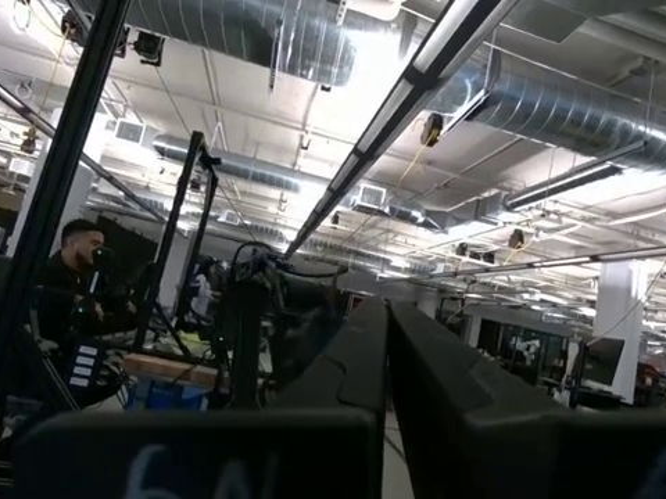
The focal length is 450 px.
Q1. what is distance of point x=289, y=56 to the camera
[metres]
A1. 2.319

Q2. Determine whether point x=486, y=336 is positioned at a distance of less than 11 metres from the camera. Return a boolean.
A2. True

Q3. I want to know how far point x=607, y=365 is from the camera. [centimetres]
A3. 339.3

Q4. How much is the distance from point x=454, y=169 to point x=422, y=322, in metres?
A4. 4.121

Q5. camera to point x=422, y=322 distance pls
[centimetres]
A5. 9.0

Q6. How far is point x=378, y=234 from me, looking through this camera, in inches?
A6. 195.0

